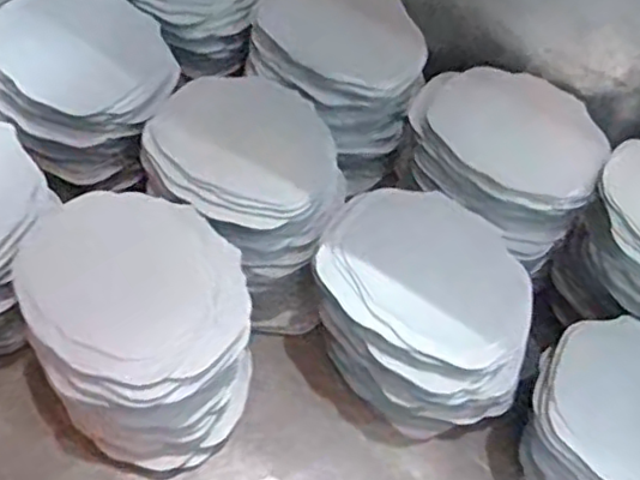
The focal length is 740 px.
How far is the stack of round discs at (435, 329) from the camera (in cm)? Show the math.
Opposite edges: (422, 192), (422, 439)
Actual size: about 21.5 cm
Size in the image = 439 - 192 = 247 px
Distance = focal length * actual size / size in the image = 740 * 21.5 / 247 = 64.4 cm
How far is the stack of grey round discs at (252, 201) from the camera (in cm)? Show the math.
Opposite edges: (254, 77), (254, 331)
Actual size: about 23.2 cm
Size in the image = 331 - 77 = 254 px
Distance = focal length * actual size / size in the image = 740 * 23.2 / 254 = 67.6 cm
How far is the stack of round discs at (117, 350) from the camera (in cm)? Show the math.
Opposite edges: (131, 192), (131, 467)
Actual size: about 22.3 cm
Size in the image = 467 - 192 = 275 px
Distance = focal length * actual size / size in the image = 740 * 22.3 / 275 = 60.0 cm
